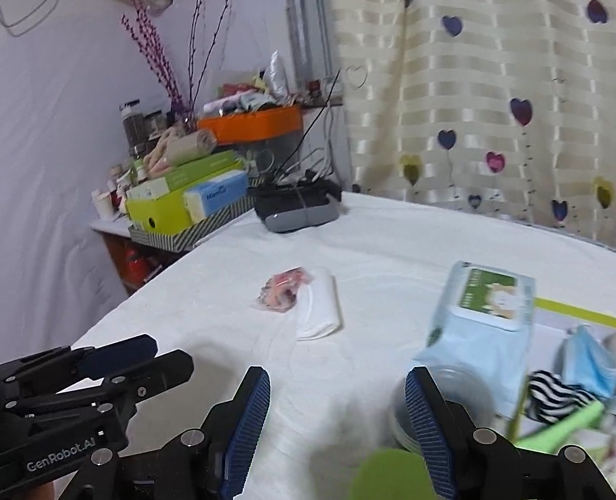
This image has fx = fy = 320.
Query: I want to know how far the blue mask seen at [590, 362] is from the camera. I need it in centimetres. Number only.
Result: 17.9
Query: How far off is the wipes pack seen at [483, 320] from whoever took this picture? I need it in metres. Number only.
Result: 0.213
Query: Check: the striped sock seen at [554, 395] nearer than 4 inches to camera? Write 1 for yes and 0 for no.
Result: 0
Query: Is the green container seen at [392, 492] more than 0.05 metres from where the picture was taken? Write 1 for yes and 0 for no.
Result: 1
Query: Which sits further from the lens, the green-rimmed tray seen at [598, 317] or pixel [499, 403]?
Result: green-rimmed tray seen at [598, 317]
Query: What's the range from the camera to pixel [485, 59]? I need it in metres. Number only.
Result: 0.529
